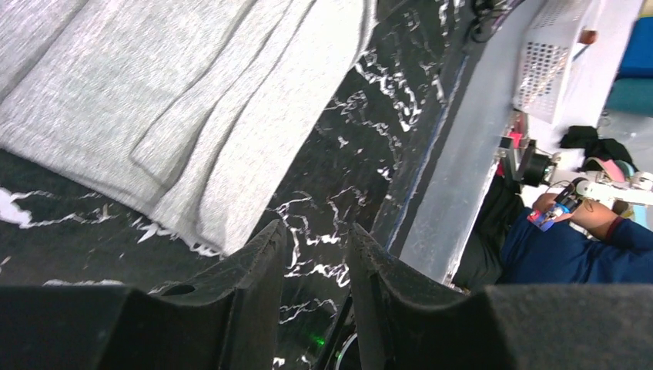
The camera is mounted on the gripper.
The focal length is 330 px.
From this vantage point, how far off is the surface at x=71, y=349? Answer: 0.030 m
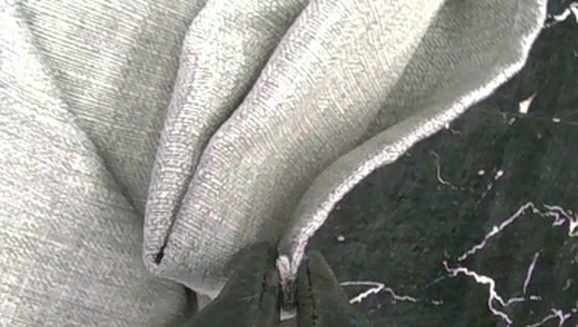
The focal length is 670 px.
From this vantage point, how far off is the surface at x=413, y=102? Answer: 0.160 m
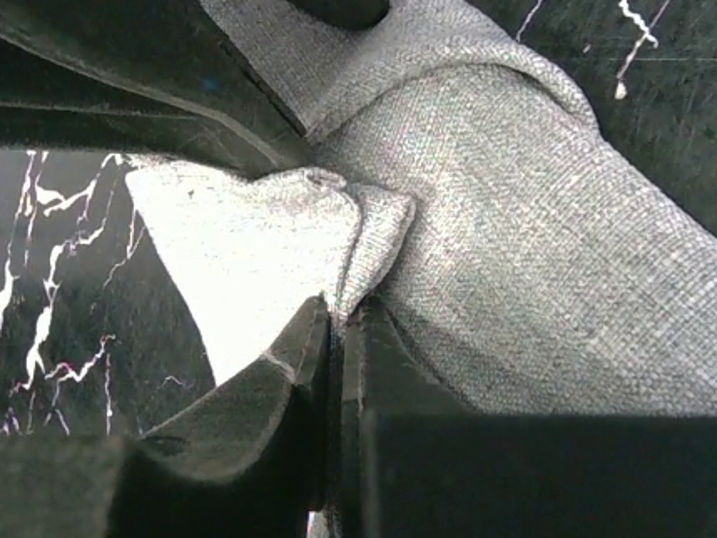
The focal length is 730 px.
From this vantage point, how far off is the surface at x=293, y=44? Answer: 0.151 m
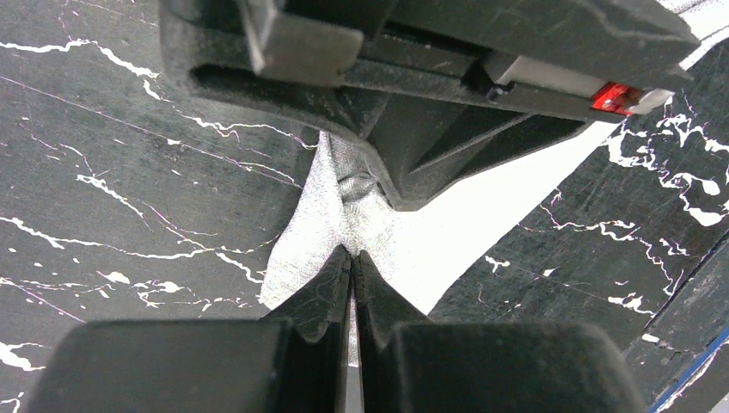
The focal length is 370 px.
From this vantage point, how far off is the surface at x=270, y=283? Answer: 0.174 m
